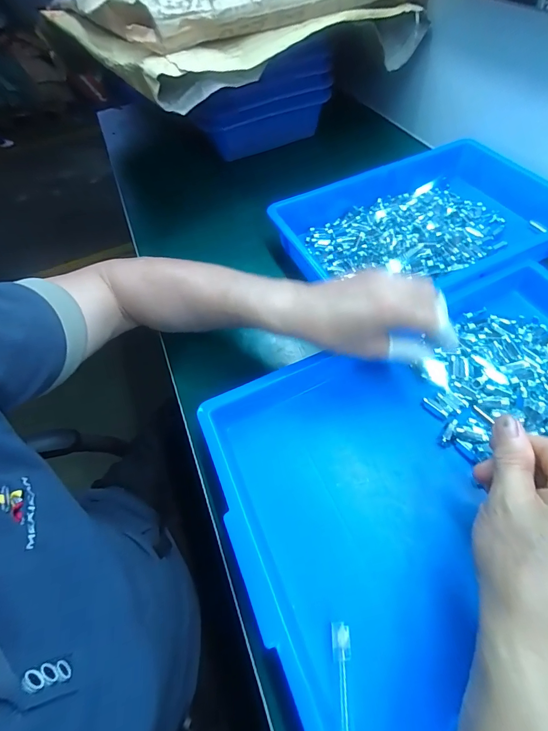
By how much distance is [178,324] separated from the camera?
15.52 inches

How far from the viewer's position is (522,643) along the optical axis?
191mm

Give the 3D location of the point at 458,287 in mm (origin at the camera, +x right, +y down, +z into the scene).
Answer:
(209, -92, 376)

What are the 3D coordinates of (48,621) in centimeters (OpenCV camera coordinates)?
(-14.1, 15.9, 26.5)

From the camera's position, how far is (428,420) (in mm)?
356

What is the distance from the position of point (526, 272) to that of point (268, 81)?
1.681 ft

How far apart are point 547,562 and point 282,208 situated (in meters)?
0.46

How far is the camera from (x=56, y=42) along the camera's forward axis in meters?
0.69

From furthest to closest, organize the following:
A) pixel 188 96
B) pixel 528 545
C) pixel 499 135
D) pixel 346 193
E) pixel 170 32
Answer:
pixel 499 135 > pixel 346 193 > pixel 188 96 > pixel 170 32 > pixel 528 545

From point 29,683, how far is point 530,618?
0.27 m

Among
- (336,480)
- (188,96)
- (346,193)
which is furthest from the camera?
(346,193)

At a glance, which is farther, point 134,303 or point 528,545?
point 134,303

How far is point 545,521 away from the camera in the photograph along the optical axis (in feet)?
0.67

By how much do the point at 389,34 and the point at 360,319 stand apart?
546 millimetres

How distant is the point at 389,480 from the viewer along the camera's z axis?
0.34 m

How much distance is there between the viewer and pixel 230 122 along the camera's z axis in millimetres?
583

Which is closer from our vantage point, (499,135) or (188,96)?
(188,96)

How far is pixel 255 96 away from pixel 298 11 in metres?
0.18

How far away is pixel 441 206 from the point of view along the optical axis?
19.55 inches

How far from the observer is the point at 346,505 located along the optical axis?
33.0cm

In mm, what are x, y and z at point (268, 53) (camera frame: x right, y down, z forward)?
(-5, -397, 411)

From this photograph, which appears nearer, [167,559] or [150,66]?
[150,66]

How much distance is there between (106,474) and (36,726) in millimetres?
435
